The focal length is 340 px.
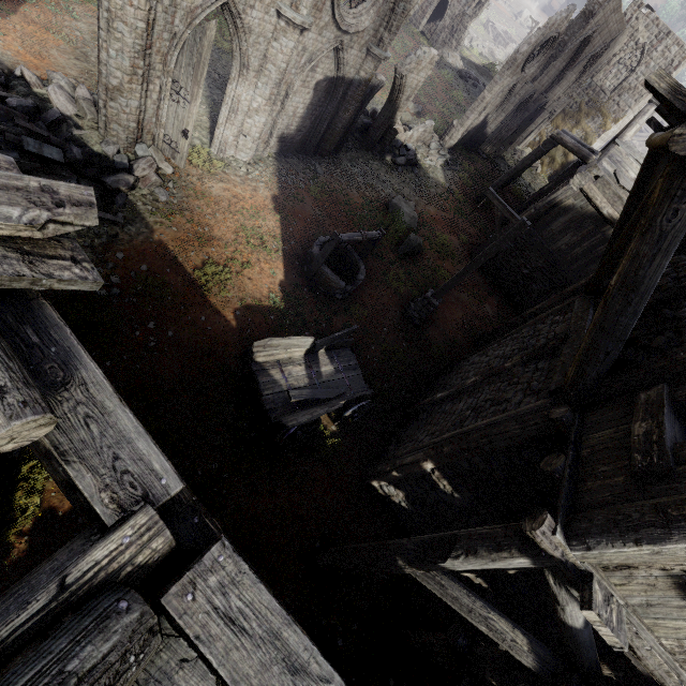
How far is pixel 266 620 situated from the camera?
189cm

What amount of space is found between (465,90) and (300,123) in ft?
95.1

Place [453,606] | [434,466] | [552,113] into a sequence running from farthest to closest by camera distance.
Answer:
[552,113] → [434,466] → [453,606]

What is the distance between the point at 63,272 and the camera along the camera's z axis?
6.62 feet

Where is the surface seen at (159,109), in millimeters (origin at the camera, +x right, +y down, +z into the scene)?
(-4874, -6181, 9094)

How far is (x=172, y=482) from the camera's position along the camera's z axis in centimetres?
196

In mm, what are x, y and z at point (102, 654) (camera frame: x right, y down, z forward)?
(-958, 1239, 1365)

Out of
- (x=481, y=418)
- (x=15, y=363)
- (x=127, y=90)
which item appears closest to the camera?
(x=15, y=363)

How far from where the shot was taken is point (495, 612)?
476 cm

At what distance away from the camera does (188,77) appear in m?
8.73

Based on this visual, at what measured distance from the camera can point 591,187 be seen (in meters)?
13.5

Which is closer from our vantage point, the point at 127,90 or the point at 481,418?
the point at 481,418

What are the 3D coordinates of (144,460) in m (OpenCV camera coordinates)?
(-1.12, 0.66, 1.94)

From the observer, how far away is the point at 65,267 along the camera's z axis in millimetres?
2055

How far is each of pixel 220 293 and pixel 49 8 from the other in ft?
37.6

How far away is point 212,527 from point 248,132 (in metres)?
12.5

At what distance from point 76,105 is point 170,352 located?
7.12m

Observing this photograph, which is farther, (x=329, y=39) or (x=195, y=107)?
(x=329, y=39)

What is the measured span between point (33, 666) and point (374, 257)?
1300 cm

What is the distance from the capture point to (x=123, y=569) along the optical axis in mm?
1669

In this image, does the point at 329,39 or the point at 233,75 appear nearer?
the point at 233,75

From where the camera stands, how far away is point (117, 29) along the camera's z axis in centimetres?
717

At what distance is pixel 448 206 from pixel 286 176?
30.7 feet
